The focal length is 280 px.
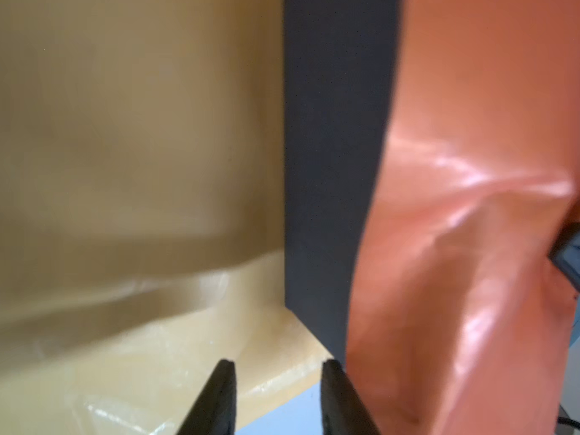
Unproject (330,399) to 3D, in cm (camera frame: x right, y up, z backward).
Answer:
(1.1, -4.7, -7.9)

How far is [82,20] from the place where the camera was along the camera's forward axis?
0.070 m

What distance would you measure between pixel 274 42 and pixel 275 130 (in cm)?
2.8

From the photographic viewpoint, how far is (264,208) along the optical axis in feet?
0.389

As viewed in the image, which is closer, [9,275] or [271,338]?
[9,275]

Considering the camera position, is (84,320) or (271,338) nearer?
(84,320)

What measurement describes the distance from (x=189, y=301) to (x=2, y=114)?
0.078m

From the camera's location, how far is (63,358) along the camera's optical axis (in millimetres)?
92

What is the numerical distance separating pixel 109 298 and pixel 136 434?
0.064m

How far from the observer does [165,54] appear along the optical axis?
3.24 inches

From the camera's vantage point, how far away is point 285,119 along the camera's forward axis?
10.9 cm

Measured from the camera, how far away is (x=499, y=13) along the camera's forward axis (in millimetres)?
58

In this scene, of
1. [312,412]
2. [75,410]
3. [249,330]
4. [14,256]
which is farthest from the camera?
[312,412]

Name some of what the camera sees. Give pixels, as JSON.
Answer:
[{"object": "gift box", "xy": [331, 160]}]

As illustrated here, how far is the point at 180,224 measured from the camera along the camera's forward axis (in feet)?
0.330

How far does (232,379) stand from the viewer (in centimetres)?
8.6

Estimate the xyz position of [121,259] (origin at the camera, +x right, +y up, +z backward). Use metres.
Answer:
(-0.057, -0.013, -0.093)

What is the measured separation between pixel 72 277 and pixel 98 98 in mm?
52
